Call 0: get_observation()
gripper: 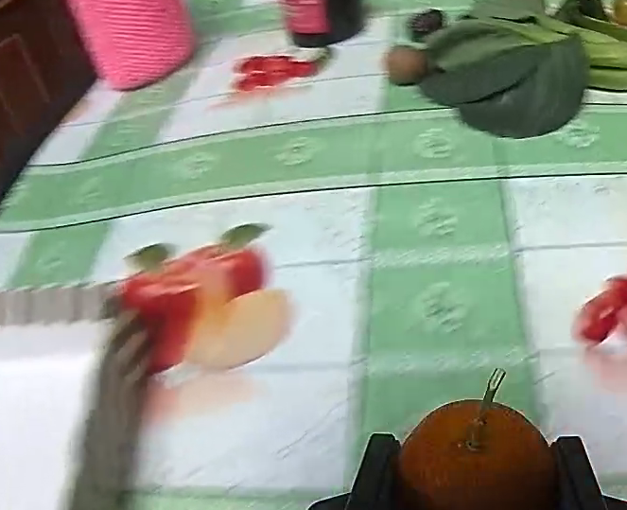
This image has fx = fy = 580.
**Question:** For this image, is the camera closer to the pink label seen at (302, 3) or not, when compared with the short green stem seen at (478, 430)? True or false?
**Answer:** false

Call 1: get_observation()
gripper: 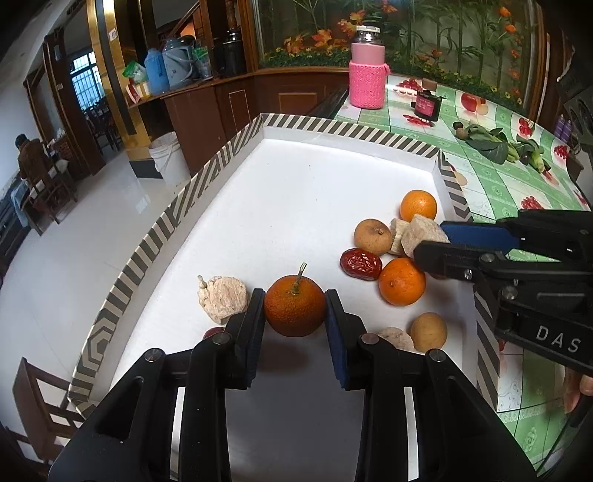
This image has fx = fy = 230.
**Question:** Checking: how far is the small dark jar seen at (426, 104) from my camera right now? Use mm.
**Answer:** The small dark jar seen at (426, 104) sits about 349 mm away.

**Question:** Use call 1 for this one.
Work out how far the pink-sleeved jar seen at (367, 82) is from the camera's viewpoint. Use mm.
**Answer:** I'd estimate 351 mm.

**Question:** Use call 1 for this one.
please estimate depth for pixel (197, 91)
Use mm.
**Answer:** Estimated at 1035 mm.

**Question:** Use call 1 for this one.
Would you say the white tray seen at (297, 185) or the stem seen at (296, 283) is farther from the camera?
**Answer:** The white tray, it's more distant.

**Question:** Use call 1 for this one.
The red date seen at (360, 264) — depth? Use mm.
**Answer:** I'd estimate 141 mm.

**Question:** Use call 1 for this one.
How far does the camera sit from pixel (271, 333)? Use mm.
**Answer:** I'd estimate 126 mm.

